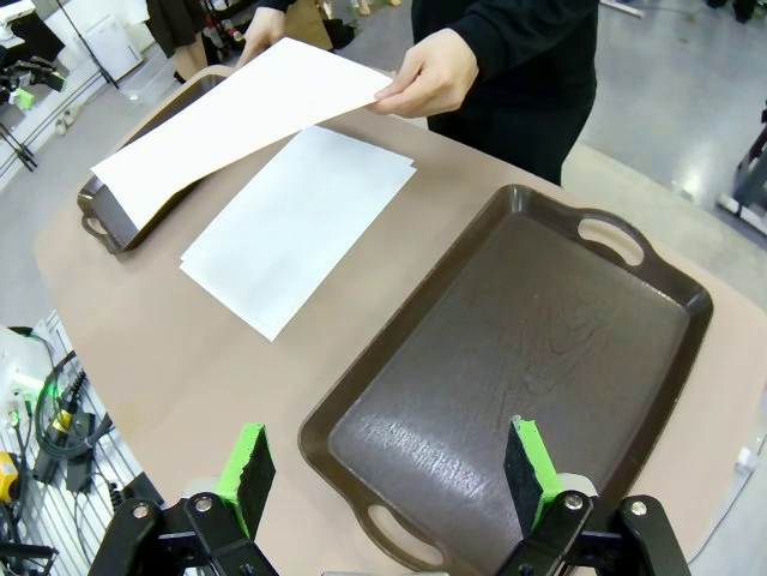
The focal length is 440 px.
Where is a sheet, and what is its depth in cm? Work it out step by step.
Location: (283, 233)
Endpoints: (223, 303), (359, 141)
Apparent span = √((359 − 223)² + (303 − 141)²) = 212 px
Physical span ≈ 31.3 cm
Distance from the camera = focal length × physical span / apparent span = 440 × 31.3 / 212 = 65.0 cm
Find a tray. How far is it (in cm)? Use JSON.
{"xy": [533, 323], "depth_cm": 42.3}
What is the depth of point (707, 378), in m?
0.337
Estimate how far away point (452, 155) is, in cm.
56.3
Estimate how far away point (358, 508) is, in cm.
39.0
